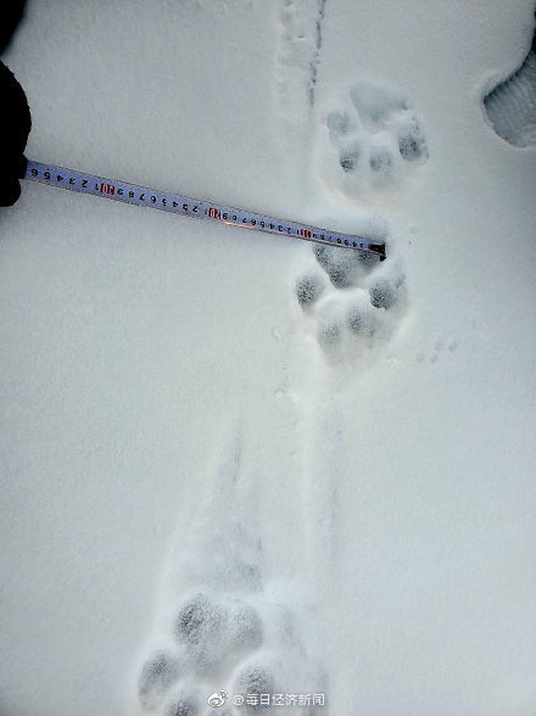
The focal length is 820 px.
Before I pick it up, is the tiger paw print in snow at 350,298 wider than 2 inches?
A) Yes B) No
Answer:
A
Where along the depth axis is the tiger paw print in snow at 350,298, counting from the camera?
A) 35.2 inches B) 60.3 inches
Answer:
A
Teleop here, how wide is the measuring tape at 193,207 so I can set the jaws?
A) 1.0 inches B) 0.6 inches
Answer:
B
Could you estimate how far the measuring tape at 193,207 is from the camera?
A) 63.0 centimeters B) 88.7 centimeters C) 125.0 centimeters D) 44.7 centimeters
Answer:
B
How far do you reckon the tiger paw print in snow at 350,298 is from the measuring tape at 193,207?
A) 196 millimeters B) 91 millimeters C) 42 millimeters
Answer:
A
